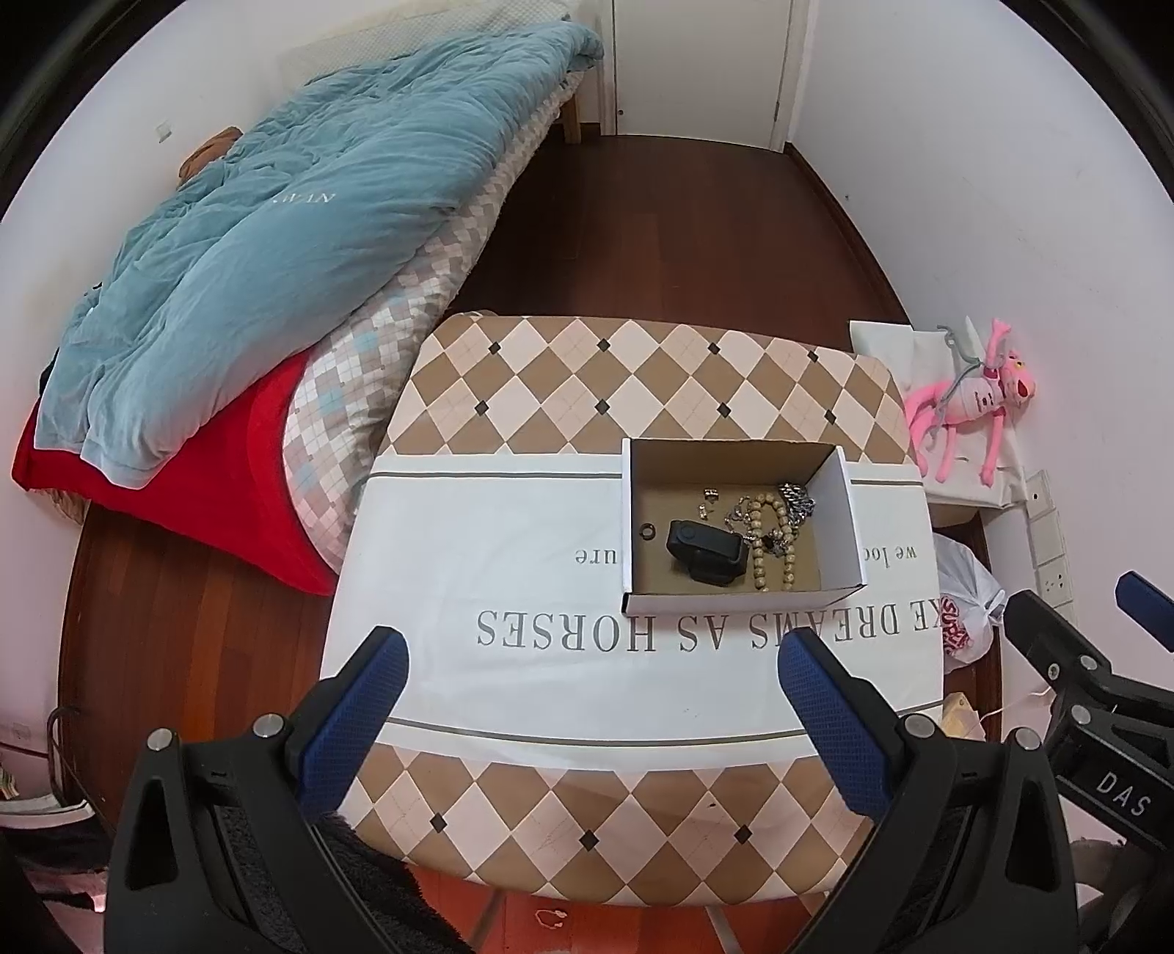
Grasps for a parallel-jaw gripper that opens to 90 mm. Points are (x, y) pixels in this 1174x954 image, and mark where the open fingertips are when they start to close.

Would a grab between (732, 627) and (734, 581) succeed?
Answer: Yes

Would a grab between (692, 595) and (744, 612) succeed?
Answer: No

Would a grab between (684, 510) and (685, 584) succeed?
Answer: Yes

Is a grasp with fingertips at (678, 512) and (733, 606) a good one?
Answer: No

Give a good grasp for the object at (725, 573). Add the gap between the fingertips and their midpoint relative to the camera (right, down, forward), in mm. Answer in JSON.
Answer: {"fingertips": [[653, 546], [756, 556]], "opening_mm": 84, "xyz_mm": [92, 42, 345]}

